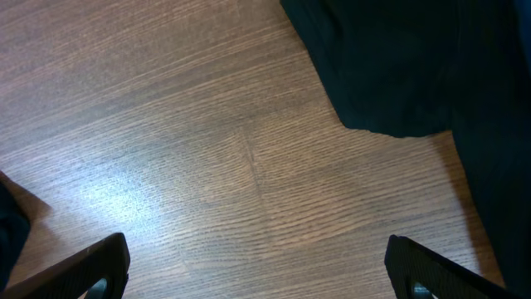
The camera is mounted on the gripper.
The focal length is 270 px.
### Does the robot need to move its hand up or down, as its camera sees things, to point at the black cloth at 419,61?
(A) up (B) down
A

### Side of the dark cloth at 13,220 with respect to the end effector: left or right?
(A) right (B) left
B

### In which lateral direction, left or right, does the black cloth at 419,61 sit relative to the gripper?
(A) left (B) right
B

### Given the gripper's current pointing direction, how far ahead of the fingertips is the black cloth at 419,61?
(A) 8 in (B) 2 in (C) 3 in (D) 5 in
D

